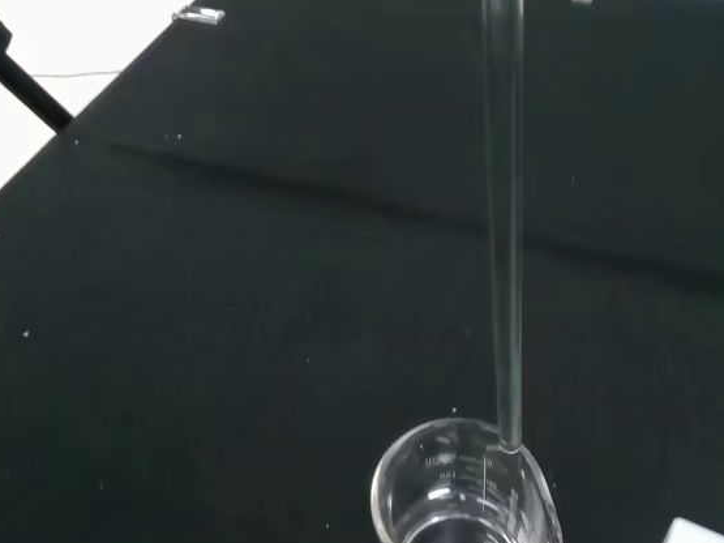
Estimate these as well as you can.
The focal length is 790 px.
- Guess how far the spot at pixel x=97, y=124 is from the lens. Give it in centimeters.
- 63.1 centimetres.
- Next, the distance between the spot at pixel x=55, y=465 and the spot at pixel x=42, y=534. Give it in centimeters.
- 3.8 centimetres.
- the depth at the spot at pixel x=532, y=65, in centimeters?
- 63.9 centimetres.
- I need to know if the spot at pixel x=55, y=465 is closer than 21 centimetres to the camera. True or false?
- False.
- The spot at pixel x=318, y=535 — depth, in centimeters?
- 39.6 centimetres.
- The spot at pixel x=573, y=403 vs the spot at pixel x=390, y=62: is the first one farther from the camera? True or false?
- False.
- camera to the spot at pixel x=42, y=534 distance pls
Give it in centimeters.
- 40.9 centimetres.
